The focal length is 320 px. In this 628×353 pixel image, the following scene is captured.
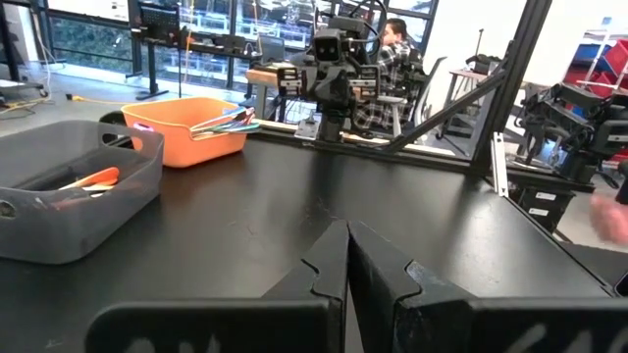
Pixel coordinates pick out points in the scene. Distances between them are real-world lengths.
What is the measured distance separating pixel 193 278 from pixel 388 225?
0.27 metres

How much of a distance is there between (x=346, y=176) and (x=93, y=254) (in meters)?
0.41

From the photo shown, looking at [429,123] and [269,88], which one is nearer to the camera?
[429,123]

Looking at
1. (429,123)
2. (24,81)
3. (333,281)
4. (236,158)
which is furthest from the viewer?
(24,81)

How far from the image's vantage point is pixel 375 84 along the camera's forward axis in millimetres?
547

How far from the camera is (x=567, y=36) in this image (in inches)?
137.90

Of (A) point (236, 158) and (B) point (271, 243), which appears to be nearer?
(B) point (271, 243)

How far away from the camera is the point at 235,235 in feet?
1.26

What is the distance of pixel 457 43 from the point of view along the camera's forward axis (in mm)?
4093

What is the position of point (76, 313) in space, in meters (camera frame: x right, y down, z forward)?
(-0.196, 0.109, 0.256)

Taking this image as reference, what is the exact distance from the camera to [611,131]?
643 mm

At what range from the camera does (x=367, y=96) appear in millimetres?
562

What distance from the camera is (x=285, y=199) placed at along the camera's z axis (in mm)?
488

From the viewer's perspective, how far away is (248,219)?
0.42m

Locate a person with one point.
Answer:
(398,44)

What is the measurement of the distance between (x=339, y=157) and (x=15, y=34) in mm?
4728

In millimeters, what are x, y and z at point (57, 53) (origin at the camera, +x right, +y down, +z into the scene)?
(-3496, -1699, 4229)
